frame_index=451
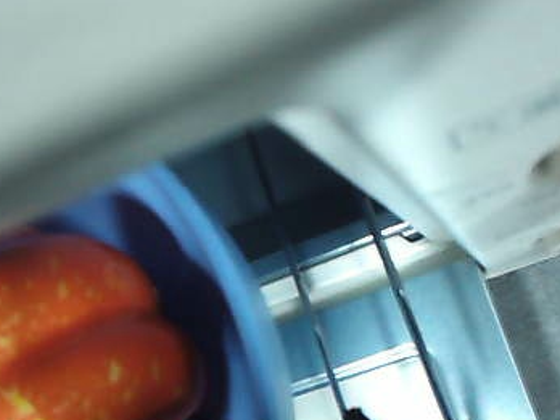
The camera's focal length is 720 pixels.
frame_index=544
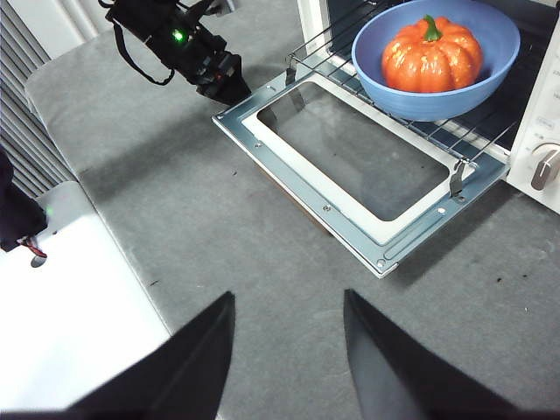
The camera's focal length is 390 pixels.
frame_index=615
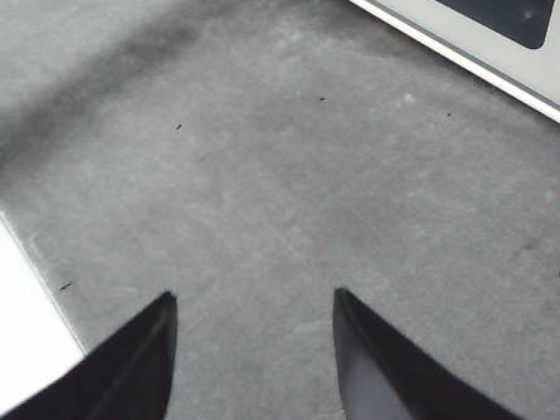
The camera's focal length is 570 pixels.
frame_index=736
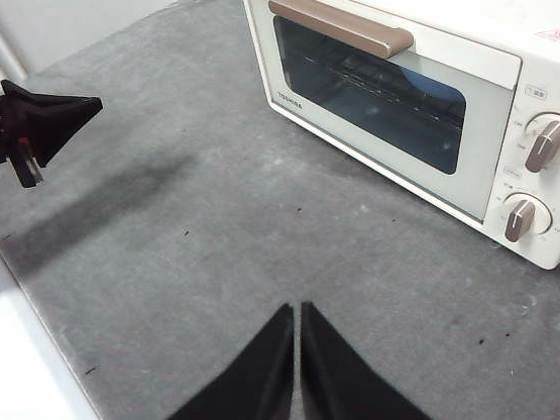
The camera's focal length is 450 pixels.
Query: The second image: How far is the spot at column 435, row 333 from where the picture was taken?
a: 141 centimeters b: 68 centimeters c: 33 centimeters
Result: c
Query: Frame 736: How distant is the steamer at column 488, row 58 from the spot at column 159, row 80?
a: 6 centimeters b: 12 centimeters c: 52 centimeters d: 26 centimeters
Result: c
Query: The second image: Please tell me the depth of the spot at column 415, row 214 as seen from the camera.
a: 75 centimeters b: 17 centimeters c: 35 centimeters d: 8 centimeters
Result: c
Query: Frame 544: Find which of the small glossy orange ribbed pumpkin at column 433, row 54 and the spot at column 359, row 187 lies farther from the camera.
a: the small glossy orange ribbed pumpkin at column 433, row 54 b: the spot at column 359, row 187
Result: b
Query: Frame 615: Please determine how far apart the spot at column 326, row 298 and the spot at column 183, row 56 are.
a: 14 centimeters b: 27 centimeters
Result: b
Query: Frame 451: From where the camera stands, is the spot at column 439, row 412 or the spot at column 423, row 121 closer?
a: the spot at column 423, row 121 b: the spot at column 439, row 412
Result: a
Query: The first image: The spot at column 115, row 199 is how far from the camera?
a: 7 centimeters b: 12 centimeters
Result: b
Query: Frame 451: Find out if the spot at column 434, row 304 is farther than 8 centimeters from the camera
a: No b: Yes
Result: b
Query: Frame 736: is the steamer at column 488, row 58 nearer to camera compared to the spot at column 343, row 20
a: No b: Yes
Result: b
